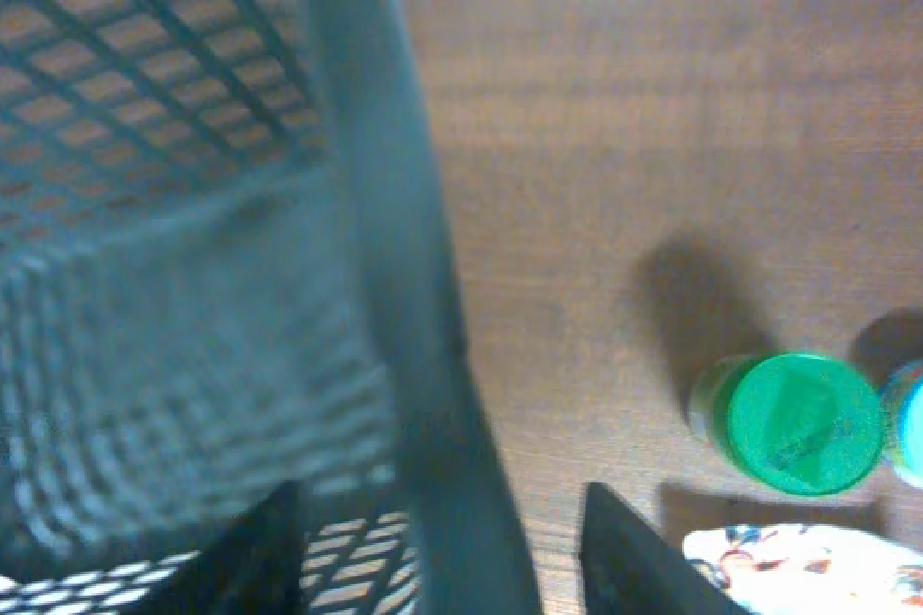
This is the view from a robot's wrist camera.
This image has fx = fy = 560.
Does the right side of the frame lie nearer to the green-lidded jar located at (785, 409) than the left side does?
Yes.
Turning the photo 90 degrees so its right edge becomes the bottom, would the green-lidded jar be below or above the gripper?
Below.
